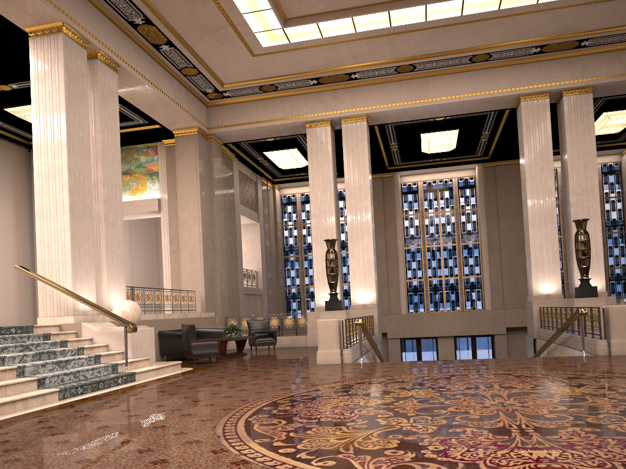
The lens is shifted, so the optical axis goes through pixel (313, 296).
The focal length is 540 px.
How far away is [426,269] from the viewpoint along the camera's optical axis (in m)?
21.7

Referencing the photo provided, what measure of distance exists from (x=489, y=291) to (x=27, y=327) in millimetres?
16520

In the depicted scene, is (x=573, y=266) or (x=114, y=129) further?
(x=573, y=266)

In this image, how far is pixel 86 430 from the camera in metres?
4.77

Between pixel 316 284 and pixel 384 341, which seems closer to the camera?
pixel 316 284

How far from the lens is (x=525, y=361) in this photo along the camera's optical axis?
8.52 meters

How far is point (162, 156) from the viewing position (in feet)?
53.5

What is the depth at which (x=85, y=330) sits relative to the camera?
30.9 feet

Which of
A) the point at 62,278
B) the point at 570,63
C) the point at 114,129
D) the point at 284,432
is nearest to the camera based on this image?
the point at 284,432

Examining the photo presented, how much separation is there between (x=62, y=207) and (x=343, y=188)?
47.3ft

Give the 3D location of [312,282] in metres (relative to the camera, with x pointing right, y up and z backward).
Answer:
(-0.01, 0.58, -22.74)

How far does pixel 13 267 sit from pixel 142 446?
45.9 feet

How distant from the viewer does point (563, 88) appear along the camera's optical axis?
13.8 metres

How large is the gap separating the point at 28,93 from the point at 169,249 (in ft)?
17.7

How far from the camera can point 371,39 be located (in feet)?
41.8

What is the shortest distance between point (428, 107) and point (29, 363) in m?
11.8

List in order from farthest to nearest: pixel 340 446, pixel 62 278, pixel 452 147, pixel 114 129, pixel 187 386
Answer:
pixel 452 147 → pixel 114 129 → pixel 62 278 → pixel 187 386 → pixel 340 446

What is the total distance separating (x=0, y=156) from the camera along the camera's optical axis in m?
15.5

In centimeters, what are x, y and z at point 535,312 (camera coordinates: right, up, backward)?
(564, -41, -1368)

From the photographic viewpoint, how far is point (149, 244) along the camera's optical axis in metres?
23.6

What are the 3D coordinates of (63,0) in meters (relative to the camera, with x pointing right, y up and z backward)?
(-4.42, 5.26, -9.57)

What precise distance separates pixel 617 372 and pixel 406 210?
15858mm

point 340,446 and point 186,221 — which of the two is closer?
point 340,446
